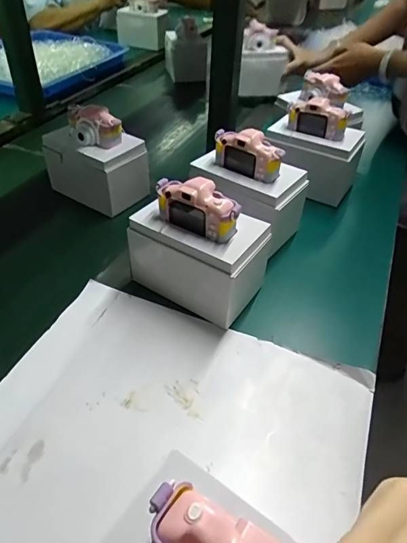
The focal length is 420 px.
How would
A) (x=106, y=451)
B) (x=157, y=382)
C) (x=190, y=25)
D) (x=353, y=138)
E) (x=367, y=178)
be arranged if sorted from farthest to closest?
(x=190, y=25) → (x=367, y=178) → (x=353, y=138) → (x=157, y=382) → (x=106, y=451)

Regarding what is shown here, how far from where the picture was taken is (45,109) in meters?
0.920

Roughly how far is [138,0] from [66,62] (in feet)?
1.343

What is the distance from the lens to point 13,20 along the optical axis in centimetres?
79.4

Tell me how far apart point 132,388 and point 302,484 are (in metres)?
0.179

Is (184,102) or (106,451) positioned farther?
(184,102)

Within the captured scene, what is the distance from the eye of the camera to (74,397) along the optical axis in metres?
0.407

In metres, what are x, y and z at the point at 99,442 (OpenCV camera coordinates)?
(-0.094, 0.154, 0.376)

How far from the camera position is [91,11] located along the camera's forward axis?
1.422 m

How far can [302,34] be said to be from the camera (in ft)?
4.764

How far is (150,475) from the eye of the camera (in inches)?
13.96

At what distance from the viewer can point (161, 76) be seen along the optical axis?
1206mm

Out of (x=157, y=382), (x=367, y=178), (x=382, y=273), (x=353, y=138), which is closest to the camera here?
(x=157, y=382)

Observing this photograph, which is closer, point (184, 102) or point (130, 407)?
point (130, 407)

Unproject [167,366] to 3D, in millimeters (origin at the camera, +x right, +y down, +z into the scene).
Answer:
(-38, 100, 436)

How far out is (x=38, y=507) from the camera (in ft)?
1.102

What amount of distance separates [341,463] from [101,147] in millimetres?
512

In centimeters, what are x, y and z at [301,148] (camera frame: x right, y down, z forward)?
(15.4, -19.4, 65.7)

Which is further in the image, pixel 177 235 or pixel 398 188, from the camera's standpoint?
pixel 398 188

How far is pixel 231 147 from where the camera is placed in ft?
1.769

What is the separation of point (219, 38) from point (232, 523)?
0.642 meters

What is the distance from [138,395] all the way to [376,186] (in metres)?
0.643

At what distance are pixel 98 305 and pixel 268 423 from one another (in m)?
0.236
